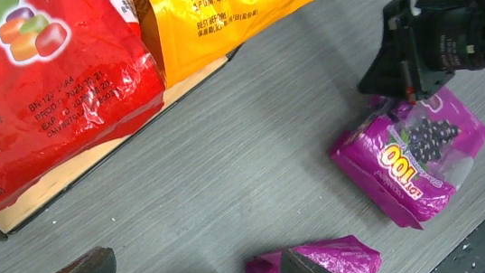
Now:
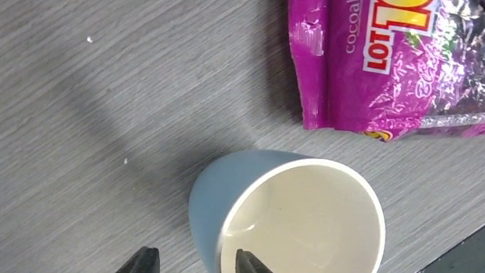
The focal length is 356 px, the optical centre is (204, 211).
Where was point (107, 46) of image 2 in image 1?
[123, 222]
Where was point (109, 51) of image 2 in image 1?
[125, 224]
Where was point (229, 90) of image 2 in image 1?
[197, 240]
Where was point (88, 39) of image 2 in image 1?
[113, 219]
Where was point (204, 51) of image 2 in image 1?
[180, 219]
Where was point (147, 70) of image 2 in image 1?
[147, 233]
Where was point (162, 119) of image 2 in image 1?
[156, 261]
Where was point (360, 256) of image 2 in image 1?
out of view
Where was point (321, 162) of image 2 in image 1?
out of view
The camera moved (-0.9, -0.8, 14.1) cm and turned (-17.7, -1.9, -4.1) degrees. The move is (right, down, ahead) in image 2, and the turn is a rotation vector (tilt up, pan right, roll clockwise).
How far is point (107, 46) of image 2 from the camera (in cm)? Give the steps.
Match in image 1: (123, 222)
Lens distortion: small
With the camera's turn undone = (123, 222) rotated by (17.7, 1.9, 4.1) degrees = (136, 104)
Shift in y = 104 − 46 = 58 px
Pixels from centre = 104 − 211 = -107 px
Depth = (focal length × move down − pixels from centre × move ahead) / shift = (356 × (-0.8) − (-107) × 14.1) / 58 = (-284.8 − (-1508.7)) / 58 = 1223.9 / 58 = 21.1 cm
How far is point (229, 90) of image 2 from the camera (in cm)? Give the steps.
Match in image 1: (197, 240)
Lens distortion: small
With the camera's turn undone = (197, 240) rotated by (17.7, 1.9, 4.1) degrees = (211, 128)
Shift in y = 128 − 90 = 38 px
Pixels from centre = 128 − 211 = -83 px
Depth = (focal length × move down − pixels from centre × move ahead) / shift = (356 × (-0.8) − (-83) × 14.1) / 38 = (-284.8 − (-1170.3)) / 38 = 885.5 / 38 = 23.3 cm
